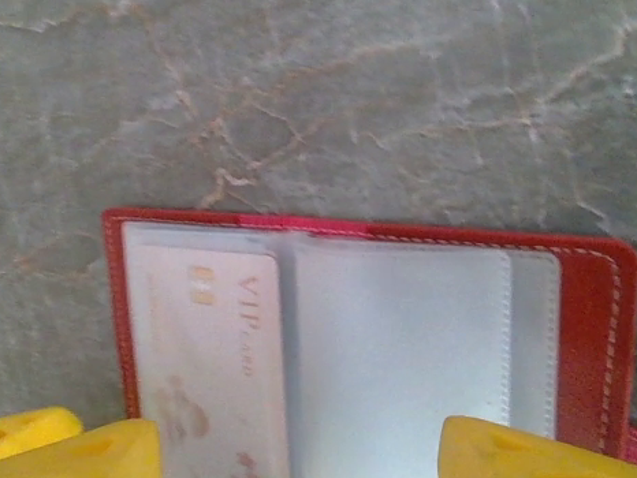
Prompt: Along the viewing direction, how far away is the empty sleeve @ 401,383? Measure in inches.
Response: I'd estimate 5.4in.

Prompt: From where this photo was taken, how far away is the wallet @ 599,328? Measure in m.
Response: It's about 0.115m away.

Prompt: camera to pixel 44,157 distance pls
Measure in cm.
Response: I'd say 20.4cm.

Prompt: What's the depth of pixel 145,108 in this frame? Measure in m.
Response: Looks like 0.171m.

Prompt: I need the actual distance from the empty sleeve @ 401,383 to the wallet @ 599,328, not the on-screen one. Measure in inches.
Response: The distance is about 1.9in.

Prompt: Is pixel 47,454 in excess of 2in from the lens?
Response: Yes.

